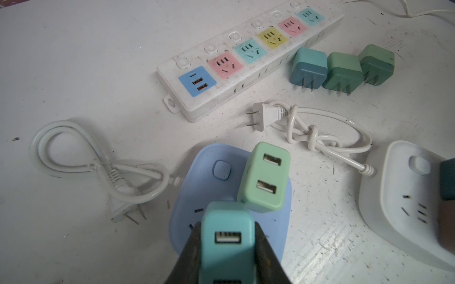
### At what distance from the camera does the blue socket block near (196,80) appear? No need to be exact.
~19 cm

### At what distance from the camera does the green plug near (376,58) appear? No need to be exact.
~23 cm

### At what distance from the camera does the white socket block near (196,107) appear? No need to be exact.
~18 cm

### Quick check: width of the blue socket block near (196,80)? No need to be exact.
~3 cm

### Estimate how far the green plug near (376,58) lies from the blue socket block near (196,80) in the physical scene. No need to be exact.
~25 cm

